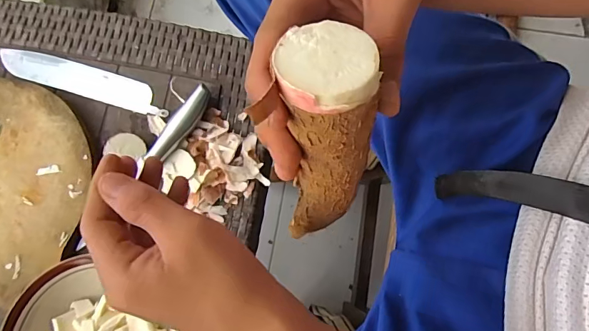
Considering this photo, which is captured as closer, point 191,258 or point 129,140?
point 191,258

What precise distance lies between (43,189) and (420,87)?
0.399 m

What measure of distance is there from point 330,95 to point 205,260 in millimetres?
107

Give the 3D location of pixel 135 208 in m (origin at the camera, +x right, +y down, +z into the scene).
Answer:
(-0.082, 0.022, 0.212)

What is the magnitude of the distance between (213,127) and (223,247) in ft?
0.906

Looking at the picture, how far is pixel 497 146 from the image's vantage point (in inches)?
12.88

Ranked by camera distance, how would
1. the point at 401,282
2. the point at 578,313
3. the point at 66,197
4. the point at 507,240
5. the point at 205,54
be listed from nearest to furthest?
the point at 578,313
the point at 507,240
the point at 401,282
the point at 66,197
the point at 205,54

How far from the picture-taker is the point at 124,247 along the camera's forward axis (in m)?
0.220

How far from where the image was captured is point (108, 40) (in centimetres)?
50.1

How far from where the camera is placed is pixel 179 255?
0.670 feet

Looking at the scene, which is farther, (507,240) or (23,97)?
(23,97)

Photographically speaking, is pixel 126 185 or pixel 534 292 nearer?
pixel 126 185

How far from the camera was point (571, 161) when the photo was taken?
0.983ft

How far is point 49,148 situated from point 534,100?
0.477 m

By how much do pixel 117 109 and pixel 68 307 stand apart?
0.219m

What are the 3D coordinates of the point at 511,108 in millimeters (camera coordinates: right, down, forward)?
(168, -44, 320)

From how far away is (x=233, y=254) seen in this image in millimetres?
216

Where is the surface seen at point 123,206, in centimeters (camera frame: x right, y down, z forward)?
(-8.8, 2.1, 21.4)

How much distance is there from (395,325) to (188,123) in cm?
29.4

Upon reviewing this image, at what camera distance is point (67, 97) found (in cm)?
48.3

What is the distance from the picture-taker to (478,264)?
315 mm

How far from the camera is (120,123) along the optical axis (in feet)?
1.578

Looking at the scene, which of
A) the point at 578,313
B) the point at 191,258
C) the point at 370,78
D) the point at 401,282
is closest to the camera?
the point at 370,78
